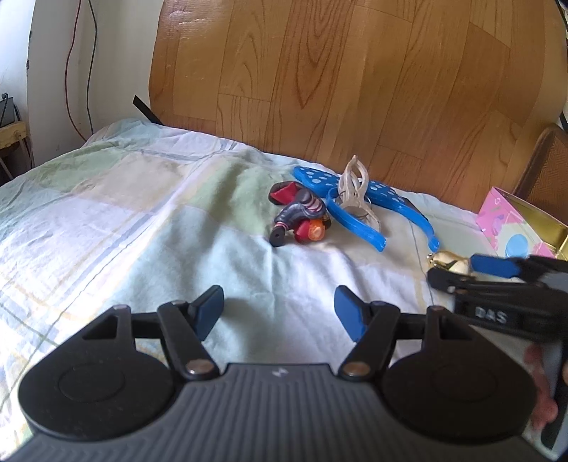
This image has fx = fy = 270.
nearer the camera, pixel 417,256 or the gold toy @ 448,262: The gold toy @ 448,262
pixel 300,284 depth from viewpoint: 0.189 m
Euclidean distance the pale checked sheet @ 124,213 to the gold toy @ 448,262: 0.309 m
